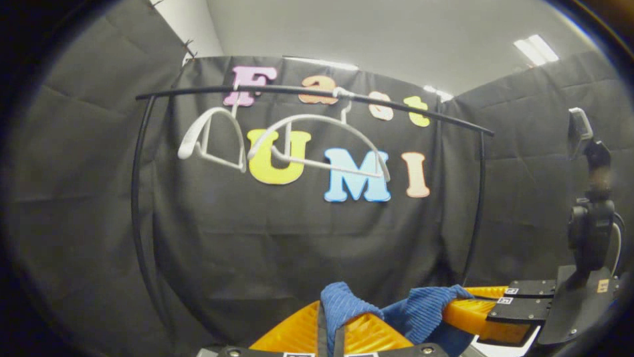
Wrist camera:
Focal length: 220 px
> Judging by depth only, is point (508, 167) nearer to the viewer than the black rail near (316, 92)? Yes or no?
no
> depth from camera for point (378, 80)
1.18 m
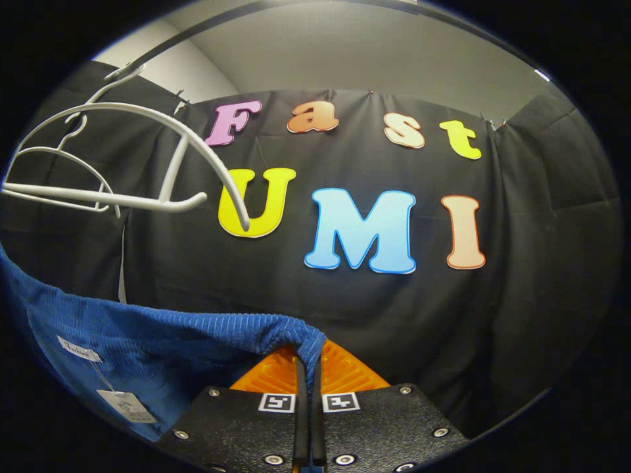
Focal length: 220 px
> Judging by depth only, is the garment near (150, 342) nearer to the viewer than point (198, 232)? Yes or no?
yes
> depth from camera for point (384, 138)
0.72 m
